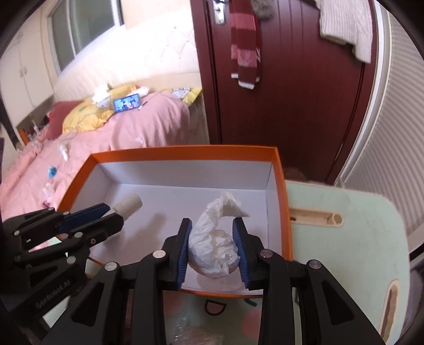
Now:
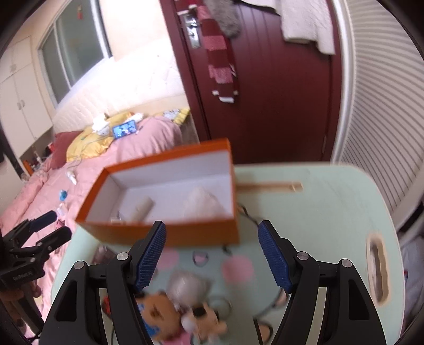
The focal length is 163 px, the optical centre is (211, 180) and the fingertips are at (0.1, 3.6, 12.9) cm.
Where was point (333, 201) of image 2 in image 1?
[368, 241]
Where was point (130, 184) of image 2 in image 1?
[125, 179]
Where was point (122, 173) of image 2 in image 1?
[115, 165]
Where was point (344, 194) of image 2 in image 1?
[378, 233]
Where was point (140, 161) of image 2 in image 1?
[141, 153]
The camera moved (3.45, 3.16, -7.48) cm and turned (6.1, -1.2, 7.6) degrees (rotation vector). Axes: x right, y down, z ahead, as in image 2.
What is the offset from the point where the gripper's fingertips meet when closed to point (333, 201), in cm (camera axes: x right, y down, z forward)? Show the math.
Same point in image 1: (368, 241)
Lens distortion: too large to triangulate
Depth by eye ≈ 18.1 cm
Right of the camera ≈ 17.0 cm
Down from the camera ≈ 2.9 cm
From the fingertips = (right, down, depth) − fingertips = (17.0, 2.9, 18.1) − (0.1, 3.6, 12.9) = (16.9, -0.7, 5.2) cm
If I closed now, would that point be between the fingertips? no
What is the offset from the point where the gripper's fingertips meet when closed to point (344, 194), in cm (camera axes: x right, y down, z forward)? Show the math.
Same point in image 1: (378, 233)
Lens distortion: too large to triangulate
Depth by eye ≈ 18.2 cm
Right of the camera ≈ 19.6 cm
Down from the camera ≈ 2.0 cm
From the fingertips = (right, down, depth) − fingertips = (19.6, 2.0, 18.2) − (0.1, 3.6, 12.9) = (19.5, -1.6, 5.3) cm
If I closed now, would that point be between the fingertips? no
